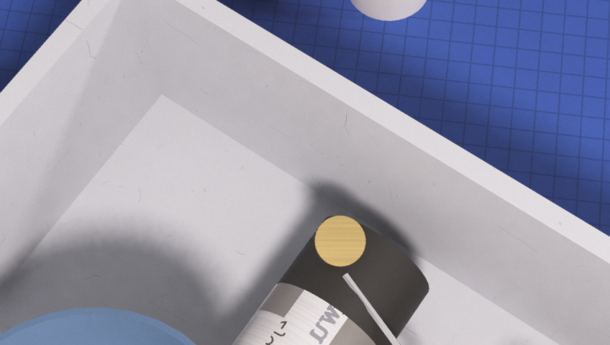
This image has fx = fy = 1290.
1. What's the depth to the surface at <215, 274>, in inches?
~25.1 inches.
2. What's the depth to the coin at <339, 241>, in inches?
~22.6 inches.
3. What's the depth to the surface at <449, 311>, in inches?
~24.8 inches.
4. What's the depth to the surface at <585, 211>, in inches?
~25.7 inches.
5. What's the depth to the surface at <67, 329>, in inches?
~21.1 inches.
6. What's the depth to the surface at <508, 319>, in inches?
~24.7 inches.
